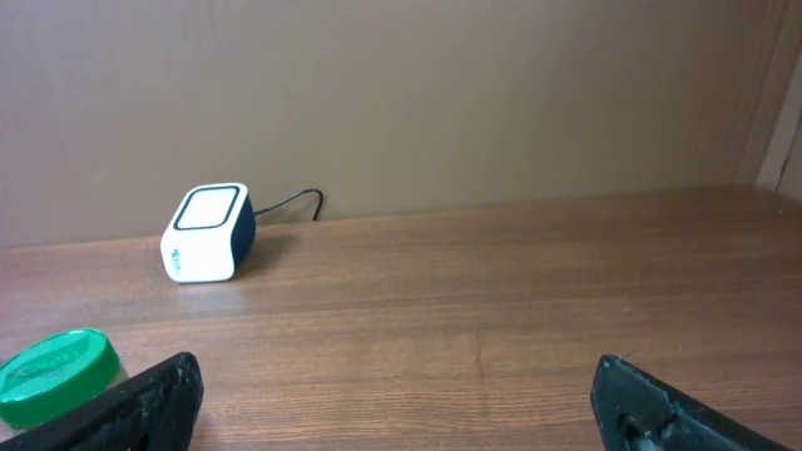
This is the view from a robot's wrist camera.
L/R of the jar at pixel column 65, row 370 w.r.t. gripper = left
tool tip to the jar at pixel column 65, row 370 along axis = 120 mm
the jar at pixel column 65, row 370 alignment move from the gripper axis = 210 mm to the left and 119 mm down
